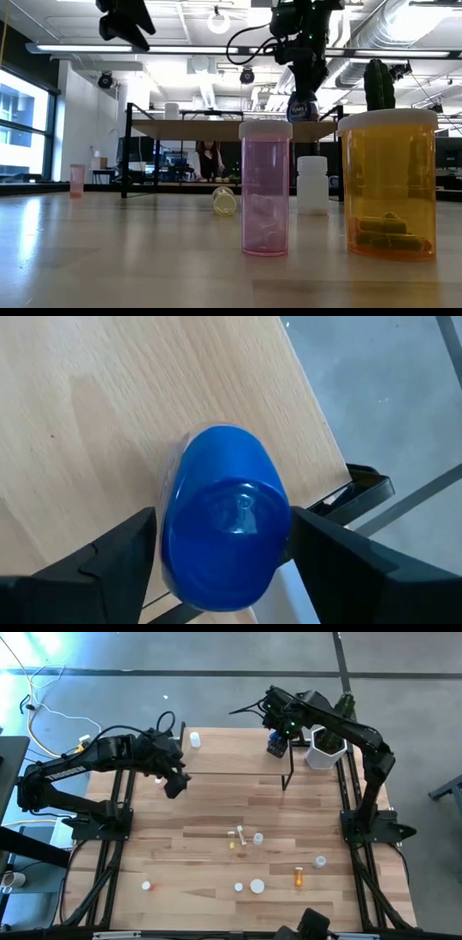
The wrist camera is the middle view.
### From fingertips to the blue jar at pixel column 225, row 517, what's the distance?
2.4 centimetres

